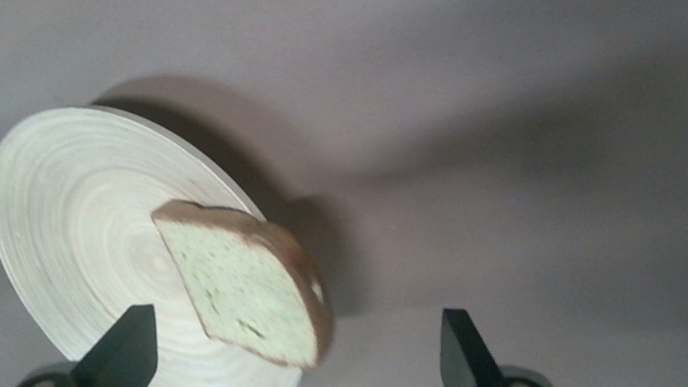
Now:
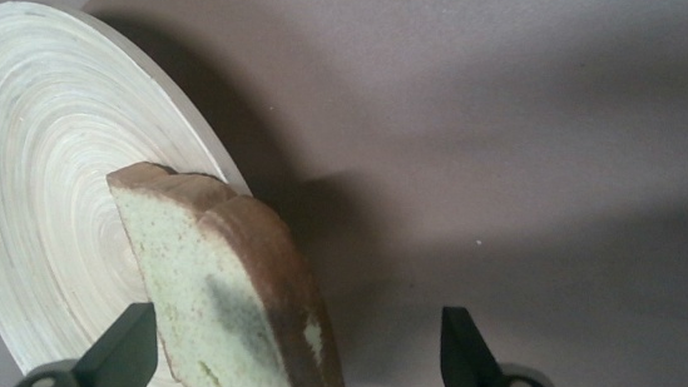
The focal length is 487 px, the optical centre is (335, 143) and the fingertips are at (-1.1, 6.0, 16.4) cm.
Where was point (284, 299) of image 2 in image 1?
[302, 275]
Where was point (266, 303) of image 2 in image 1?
[293, 278]
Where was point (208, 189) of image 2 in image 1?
[244, 220]
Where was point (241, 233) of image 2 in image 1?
[275, 244]
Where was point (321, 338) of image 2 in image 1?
[319, 291]
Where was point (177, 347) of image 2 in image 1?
[215, 315]
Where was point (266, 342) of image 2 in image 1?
[294, 298]
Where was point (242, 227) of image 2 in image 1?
[275, 241]
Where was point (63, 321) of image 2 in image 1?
[99, 317]
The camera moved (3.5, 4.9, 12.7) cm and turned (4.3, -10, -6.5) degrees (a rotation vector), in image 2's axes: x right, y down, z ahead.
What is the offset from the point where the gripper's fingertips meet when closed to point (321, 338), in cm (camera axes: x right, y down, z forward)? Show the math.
In image 1: (319, 291)
Lens distortion: small
With the camera's turn undone = (319, 291) rotated by (-4.3, 10, 6.5) degrees = (386, 335)
Shift in x = 386 - 321 = 65 px
Pixels from centre = 386 - 335 = 51 px
Depth = (focal length * move right - pixels from centre * move ahead) / shift = (487 * 3.5 - 51 * 12.7) / 65 = (1704.5 - 647.7) / 65 = 1056.8 / 65 = 16.3 cm
Right of the camera = (x - centre x) * depth / focal length = (321 - 335) * 16.3 / 487 = -0.5 cm
Down from the camera = (y - centre y) * depth / focal length = (338 - 143) * 16.3 / 487 = 6.5 cm
Offset = (right, down, depth) - fingertips = (-0.5, 6.5, 16.3) - (-1.1, 6.0, 16.4) = (0.6, 0.5, -0.1) cm
Would the fingertips close on that exact spot? yes
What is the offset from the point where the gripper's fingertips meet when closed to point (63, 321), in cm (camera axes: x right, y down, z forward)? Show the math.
In image 1: (99, 317)
Lens distortion: small
With the camera's turn undone = (99, 317) rotated by (-4.3, 10, 6.5) degrees = (173, 323)
Shift in x = 173 - 63 = 110 px
Pixels from centre = 173 - 335 = -162 px
Depth = (focal length * move right - pixels from centre * move ahead) / shift = (487 * 3.5 - (-162) * 12.7) / 110 = (1704.5 - (-2057.4)) / 110 = 3761.9 / 110 = 34.2 cm
Right of the camera ~ -19.4 cm
Down from the camera ~ 12.7 cm
Offset = (right, down, depth) - fingertips = (-19.4, 12.7, 34.2) - (-1.1, 6.0, 16.4) = (-18.3, 6.7, 17.8) cm
Would the fingertips close on that exact spot? no
